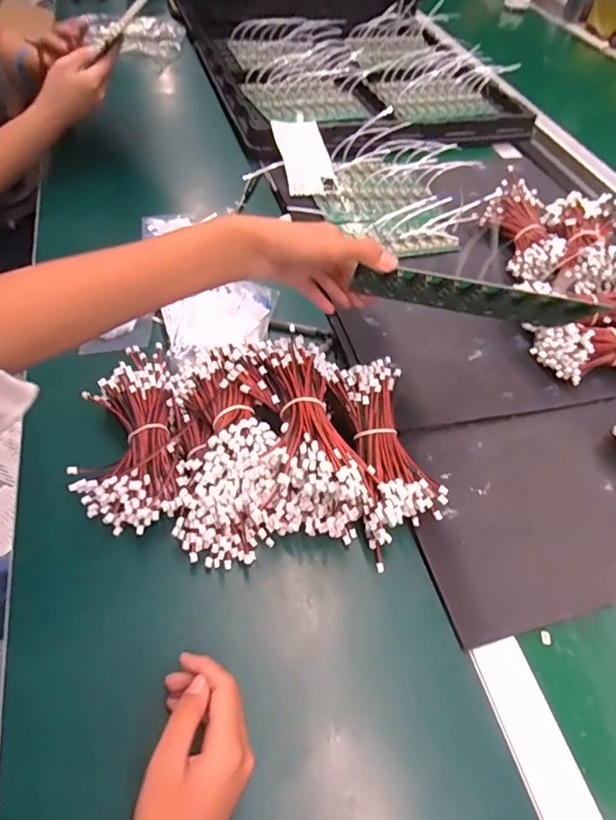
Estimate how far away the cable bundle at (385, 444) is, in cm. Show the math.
Edges: (354, 365), (417, 526)
Actual size: about 16.3 cm
Size in the image = sqrt((417 - 354)^2 + (526 - 365)^2) = 173 px
Focal length: about 500 px
Depth = focal length * actual size / size in the image = 500 * 16.3 / 173 = 47.1 cm
